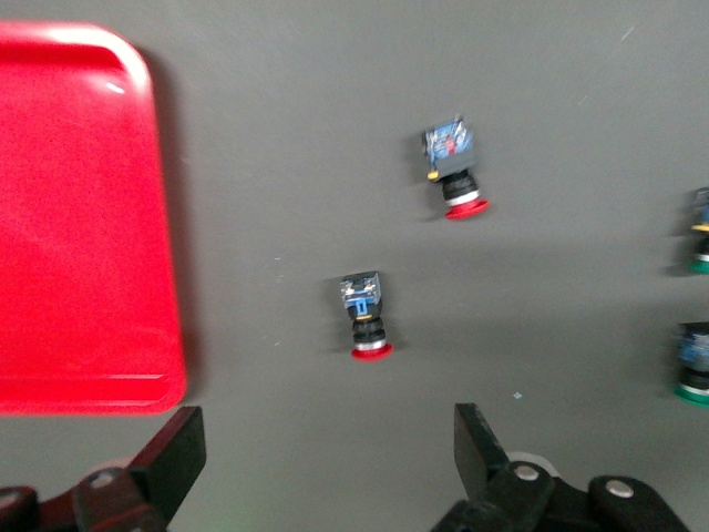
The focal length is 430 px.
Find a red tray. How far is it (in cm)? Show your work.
Pixel: (90, 329)
Edge pixels: (93, 26), (93, 412)
Size in pixels = 412 - 26 = 386 px
True size: about 33.5 cm
Distance from the camera = focal length * true size / size in pixels = 430 * 33.5 / 386 = 37.3 cm
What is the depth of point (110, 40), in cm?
31.7
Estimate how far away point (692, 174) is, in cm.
38.0
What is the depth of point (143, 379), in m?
0.425
